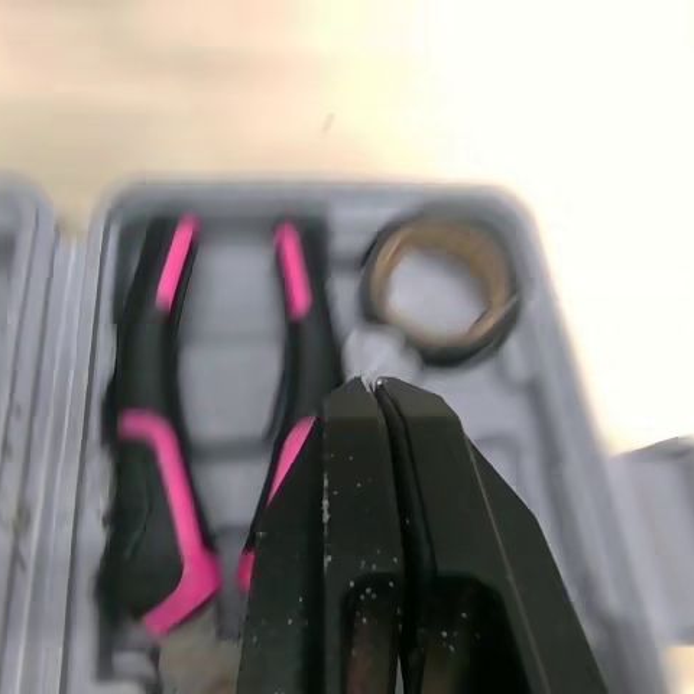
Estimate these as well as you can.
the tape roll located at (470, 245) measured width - 4.3 centimetres
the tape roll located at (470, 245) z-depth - 15.7 centimetres
